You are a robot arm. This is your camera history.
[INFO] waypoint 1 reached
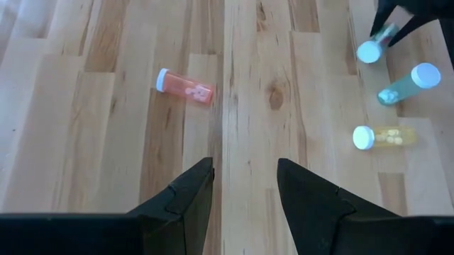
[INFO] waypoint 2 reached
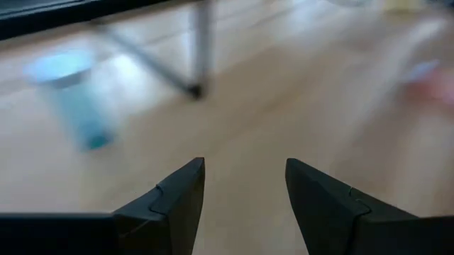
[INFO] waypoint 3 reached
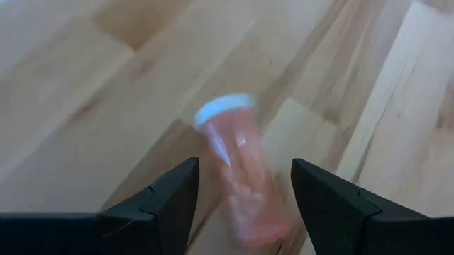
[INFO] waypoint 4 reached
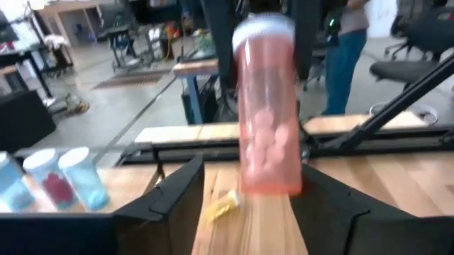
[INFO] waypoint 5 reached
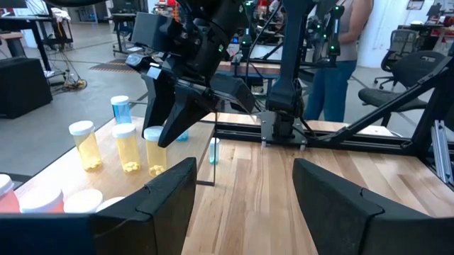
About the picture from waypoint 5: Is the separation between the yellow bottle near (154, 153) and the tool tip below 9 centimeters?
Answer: no
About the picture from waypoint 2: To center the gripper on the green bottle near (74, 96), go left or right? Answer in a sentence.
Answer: To reach the green bottle near (74, 96), the hand has to go left.
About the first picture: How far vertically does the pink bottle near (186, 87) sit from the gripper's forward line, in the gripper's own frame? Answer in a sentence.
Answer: In end-effector coordinates, the vertical delta from the gripper's pointing axis to the pink bottle near (186, 87) is 1.1 centimeters up.
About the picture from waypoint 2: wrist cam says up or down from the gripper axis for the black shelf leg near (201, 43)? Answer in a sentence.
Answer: Judging by the wrist camera, the tool tip reaches alignment with the black shelf leg near (201, 43) by moving up.
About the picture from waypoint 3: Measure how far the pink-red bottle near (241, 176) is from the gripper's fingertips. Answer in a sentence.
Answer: From the fingertips, the distance to the pink-red bottle near (241, 176) comes to 0.5 centimeters.
